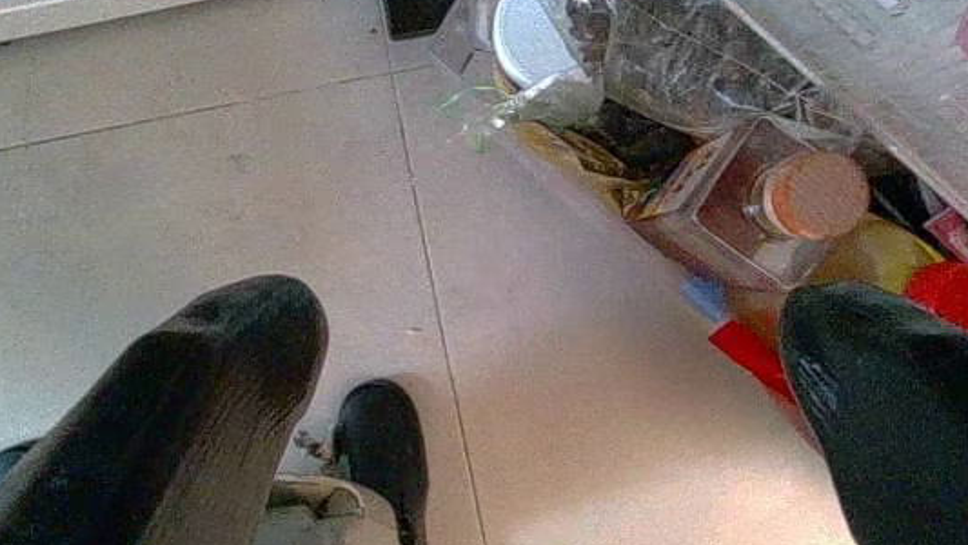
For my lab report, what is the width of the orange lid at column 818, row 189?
Best guess: 5.6 centimeters.
